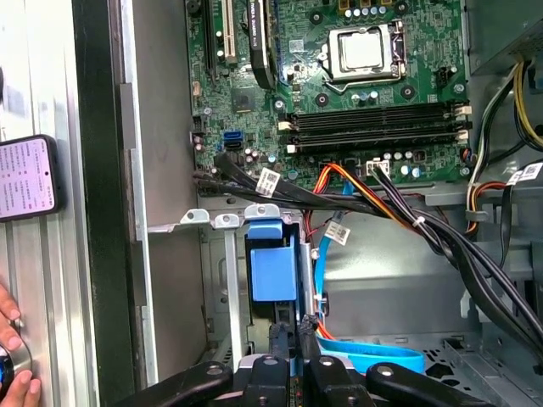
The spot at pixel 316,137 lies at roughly 11.6 inches from the camera.
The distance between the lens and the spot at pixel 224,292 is 12.8 inches.
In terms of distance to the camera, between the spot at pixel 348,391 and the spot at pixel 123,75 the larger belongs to the spot at pixel 123,75.
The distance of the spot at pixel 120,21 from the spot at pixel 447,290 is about 12.9 inches.
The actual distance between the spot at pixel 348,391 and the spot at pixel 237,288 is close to 3.6 inches.
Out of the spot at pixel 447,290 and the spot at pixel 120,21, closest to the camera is the spot at pixel 120,21.
